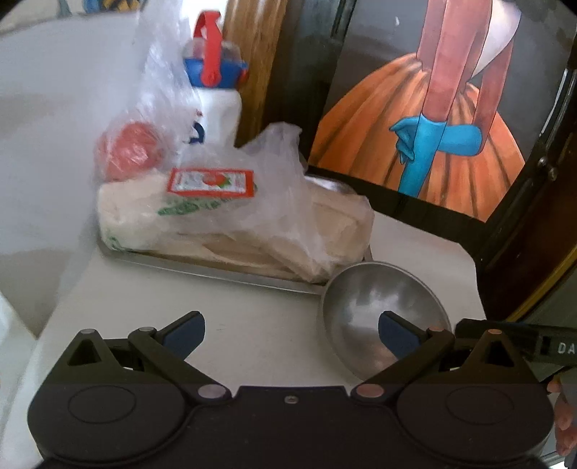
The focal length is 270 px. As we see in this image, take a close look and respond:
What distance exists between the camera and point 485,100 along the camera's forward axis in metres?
0.448

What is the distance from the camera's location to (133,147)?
8.22 inches

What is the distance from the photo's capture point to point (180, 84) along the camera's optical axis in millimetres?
216

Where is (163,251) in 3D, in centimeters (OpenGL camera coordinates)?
(-12.0, -0.2, -23.6)

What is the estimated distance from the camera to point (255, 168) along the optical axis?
258mm

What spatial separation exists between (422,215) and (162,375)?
0.783 metres

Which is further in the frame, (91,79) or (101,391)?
(91,79)

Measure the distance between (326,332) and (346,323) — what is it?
0.079 feet

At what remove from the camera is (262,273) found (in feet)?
0.842

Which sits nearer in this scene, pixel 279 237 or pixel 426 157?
pixel 279 237

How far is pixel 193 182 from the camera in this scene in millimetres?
233

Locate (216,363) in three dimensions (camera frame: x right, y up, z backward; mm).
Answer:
(-60, -91, -197)

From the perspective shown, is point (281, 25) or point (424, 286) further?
point (281, 25)

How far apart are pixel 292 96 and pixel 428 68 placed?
0.315 metres

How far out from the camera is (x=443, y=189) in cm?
64.3

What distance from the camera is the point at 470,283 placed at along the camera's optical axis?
0.336 m

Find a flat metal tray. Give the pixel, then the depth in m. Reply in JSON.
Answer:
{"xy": [216, 271], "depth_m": 0.250}

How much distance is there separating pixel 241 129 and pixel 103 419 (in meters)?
0.381
